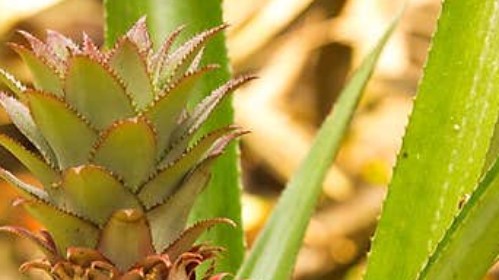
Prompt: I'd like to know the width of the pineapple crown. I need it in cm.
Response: 7.6 cm

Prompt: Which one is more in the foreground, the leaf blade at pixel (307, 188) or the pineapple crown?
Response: the pineapple crown

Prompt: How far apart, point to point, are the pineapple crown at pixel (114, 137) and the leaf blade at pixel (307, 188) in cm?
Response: 14.8 cm

